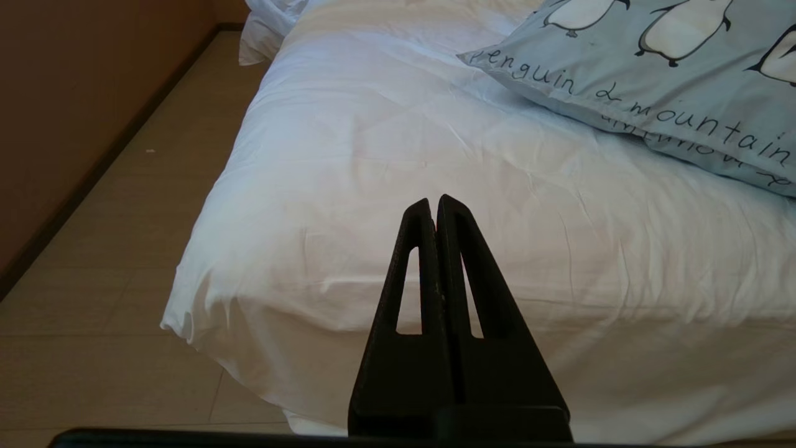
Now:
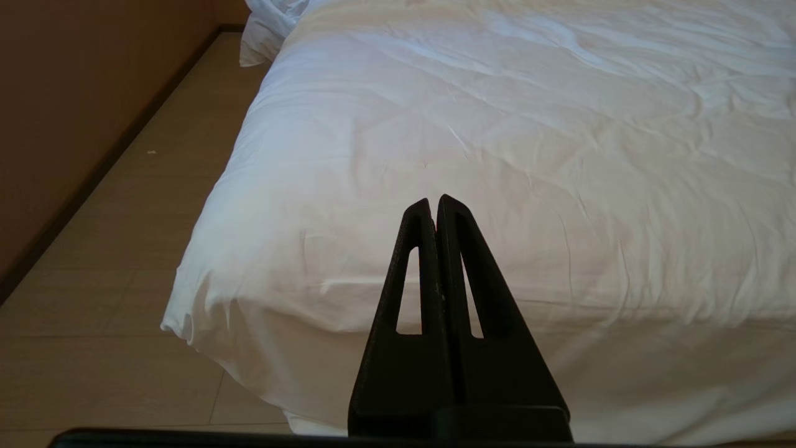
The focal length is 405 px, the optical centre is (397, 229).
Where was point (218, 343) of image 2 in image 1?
[218, 342]
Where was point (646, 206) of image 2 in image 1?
[646, 206]
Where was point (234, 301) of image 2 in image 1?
[234, 300]
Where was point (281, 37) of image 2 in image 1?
[280, 36]
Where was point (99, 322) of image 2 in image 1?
[98, 321]
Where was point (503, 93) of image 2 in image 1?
[503, 92]
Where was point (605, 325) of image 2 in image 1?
[605, 324]
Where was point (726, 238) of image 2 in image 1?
[726, 238]
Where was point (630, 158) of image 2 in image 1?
[630, 157]
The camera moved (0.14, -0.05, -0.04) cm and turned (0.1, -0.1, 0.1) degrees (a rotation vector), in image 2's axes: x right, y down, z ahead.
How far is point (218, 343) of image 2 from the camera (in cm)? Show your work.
Match in image 1: (218, 342)
Lens distortion: small
Without the rotation = (218, 342) rotated by (-0.1, 0.1, -0.1) degrees = (219, 343)
Parallax in x = 219 - 218 = 1 px, too small to triangulate
Estimated depth ≈ 40.2 cm
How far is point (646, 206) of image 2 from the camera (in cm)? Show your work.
Match in image 1: (646, 206)
Lens distortion: small
Without the rotation = (646, 206) rotated by (-0.1, 0.1, -0.1) degrees = (647, 206)
Parallax in x = 647 - 646 = 1 px, too small to triangulate
Estimated depth ≈ 42.0 cm
